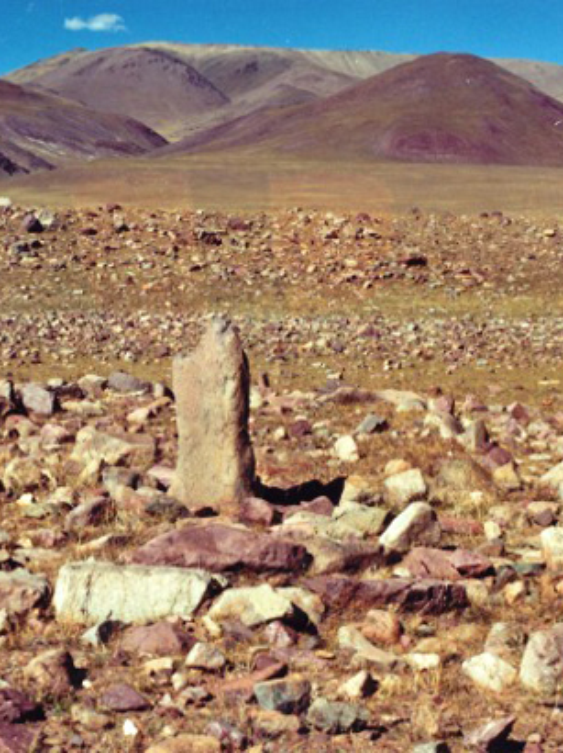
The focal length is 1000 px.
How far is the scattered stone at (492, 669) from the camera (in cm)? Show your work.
Edges: (467, 658), (511, 684)
Real size ~ 30.8 cm
Size in the image = sqrt((511 - 467)**2 + (684 - 658)**2) = 51 px
Distance = focal length * real size / size in the image = 1000 * 30.8 / 51 = 603.9 cm
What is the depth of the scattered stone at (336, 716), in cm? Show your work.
Edges: (305, 713), (368, 721)
Real size ~ 35.2 cm
Size in the image = sqrt((368 - 305)**2 + (721 - 713)**2) = 64 px
Distance = focal length * real size / size in the image = 1000 * 35.2 / 64 = 550.0 cm
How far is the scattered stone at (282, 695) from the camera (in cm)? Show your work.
Edges: (253, 695), (311, 695)
Real size ~ 33.4 cm
Size in the image = 311 - 253 = 58 px
Distance = focal length * real size / size in the image = 1000 * 33.4 / 58 = 575.9 cm
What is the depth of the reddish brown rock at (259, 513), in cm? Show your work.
Edges: (237, 513), (277, 513)
Real size ~ 35.6 cm
Size in the image = 277 - 237 = 40 px
Distance = focal length * real size / size in the image = 1000 * 35.6 / 40 = 890.0 cm
